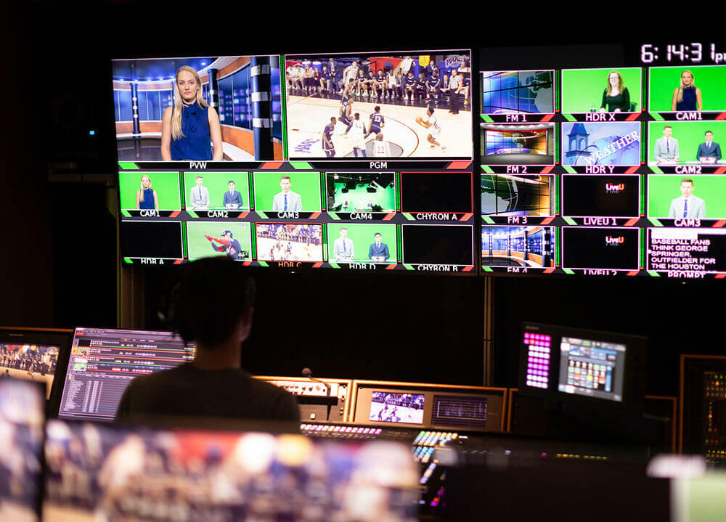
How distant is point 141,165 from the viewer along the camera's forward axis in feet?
12.3

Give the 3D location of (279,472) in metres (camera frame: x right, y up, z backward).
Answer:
(-0.11, -0.29, -1.04)

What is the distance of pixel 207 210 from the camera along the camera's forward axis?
146 inches

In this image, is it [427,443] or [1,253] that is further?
[1,253]

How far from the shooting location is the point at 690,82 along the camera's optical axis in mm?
3232

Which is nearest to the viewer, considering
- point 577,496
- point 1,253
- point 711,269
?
point 577,496

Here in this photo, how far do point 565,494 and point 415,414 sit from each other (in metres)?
2.07

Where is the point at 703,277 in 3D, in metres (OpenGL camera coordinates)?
(1.46, -0.07, -3.29)

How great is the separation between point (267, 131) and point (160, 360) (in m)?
1.20

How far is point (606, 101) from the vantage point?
130 inches

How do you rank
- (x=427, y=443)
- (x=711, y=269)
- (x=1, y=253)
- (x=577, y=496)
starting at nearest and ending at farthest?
1. (x=577, y=496)
2. (x=427, y=443)
3. (x=711, y=269)
4. (x=1, y=253)

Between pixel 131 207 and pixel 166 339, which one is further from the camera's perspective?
pixel 131 207

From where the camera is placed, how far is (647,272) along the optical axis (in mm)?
3354

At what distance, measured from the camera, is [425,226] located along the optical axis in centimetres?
353

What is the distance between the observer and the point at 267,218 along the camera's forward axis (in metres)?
3.66

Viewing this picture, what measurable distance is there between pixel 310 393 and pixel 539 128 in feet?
4.98

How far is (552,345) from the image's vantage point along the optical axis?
2744 mm

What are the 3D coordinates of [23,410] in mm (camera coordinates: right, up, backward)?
(-511, -225, -1157)

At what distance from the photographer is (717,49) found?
10.5 ft

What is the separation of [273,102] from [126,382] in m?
1.43

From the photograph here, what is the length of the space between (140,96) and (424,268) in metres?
1.59

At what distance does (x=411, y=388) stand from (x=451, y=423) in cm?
22
